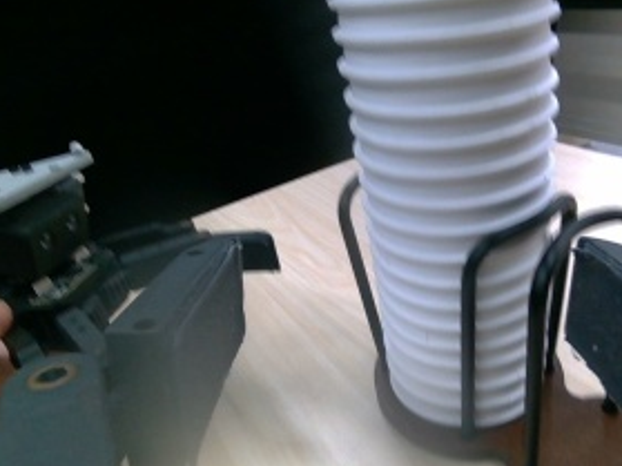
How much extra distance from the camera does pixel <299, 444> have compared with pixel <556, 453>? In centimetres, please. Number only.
5.1

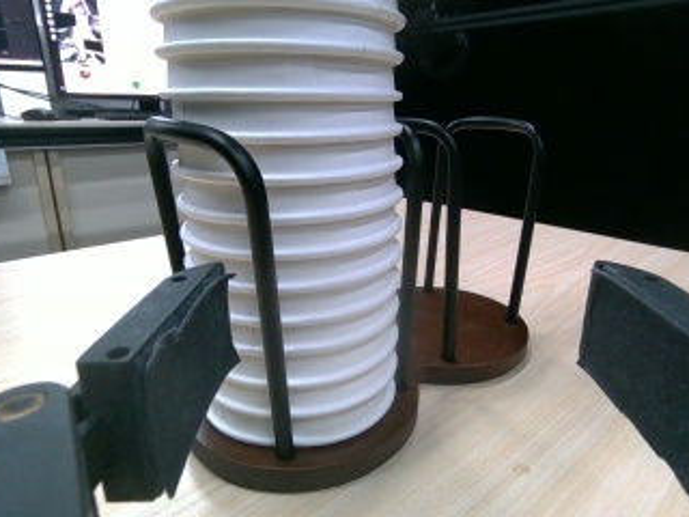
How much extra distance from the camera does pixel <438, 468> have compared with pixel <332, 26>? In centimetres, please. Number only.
4.6

